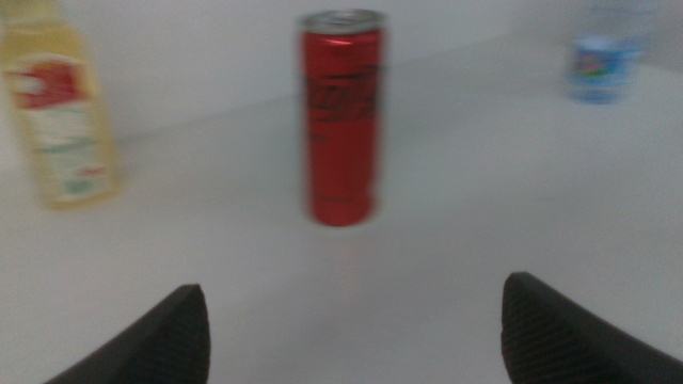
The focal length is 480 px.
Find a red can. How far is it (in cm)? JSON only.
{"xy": [342, 112], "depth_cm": 30.9}
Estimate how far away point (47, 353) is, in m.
0.285
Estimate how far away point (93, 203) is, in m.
0.425
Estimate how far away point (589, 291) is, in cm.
31.0
